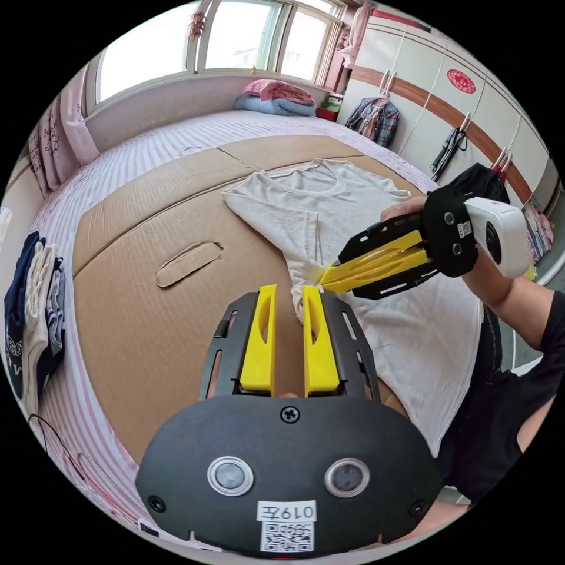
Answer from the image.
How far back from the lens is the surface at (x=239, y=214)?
32.3 cm.

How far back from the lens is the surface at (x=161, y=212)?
30.5 cm.

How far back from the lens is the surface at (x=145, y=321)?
20.1 cm.

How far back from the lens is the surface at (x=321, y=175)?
45.6 cm.

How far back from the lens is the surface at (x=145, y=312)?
20.7 cm.

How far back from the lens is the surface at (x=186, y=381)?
17.8 cm.

